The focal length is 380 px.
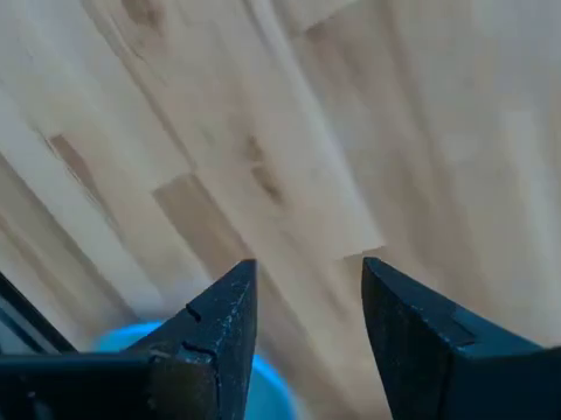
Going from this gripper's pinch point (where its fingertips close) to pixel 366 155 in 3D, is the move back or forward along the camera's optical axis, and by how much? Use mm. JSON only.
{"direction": "forward", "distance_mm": 121}

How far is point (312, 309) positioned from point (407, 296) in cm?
22.4

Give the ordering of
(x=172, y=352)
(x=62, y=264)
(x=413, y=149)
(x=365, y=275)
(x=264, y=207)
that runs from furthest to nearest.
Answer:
(x=62, y=264), (x=264, y=207), (x=413, y=149), (x=365, y=275), (x=172, y=352)

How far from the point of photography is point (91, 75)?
0.759ft

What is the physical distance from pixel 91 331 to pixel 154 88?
0.25 metres

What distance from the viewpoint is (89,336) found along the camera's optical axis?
35.6 cm

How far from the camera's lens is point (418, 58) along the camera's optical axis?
0.20m

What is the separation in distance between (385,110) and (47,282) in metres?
0.31

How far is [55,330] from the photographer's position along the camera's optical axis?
0.36m

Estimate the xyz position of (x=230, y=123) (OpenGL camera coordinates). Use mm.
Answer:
(-30, 53, -233)

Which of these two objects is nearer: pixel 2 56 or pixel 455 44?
pixel 455 44

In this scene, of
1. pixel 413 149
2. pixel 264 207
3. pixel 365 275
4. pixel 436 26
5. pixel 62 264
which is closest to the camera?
pixel 365 275

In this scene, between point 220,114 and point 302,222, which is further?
point 302,222

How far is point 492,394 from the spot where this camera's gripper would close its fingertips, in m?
0.06

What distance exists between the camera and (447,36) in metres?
0.19

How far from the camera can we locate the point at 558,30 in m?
0.18

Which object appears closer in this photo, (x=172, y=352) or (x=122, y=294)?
(x=172, y=352)

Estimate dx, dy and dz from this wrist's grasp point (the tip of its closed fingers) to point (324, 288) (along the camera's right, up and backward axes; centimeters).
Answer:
(2.4, -4.0, -17.5)

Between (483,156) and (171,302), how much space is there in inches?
10.01

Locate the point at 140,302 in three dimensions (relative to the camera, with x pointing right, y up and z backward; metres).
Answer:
(-0.120, -0.080, -0.323)

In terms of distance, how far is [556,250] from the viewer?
240 millimetres

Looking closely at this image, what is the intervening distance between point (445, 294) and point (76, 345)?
1.113ft

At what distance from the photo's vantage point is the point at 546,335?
27.4 centimetres

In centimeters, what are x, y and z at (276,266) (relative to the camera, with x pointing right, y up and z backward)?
(-0.3, -4.2, -28.1)

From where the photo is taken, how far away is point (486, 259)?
9.90 inches

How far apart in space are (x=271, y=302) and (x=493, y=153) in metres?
0.18

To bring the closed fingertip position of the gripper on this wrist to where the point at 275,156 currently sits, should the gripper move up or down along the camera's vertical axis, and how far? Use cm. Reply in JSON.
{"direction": "up", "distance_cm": 5.2}
